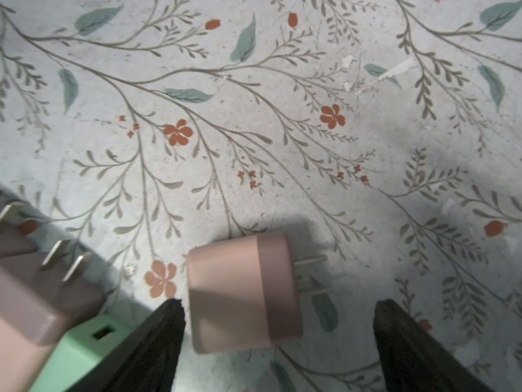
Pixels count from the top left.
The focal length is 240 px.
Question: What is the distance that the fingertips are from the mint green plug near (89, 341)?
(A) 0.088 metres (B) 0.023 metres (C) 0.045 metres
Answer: A

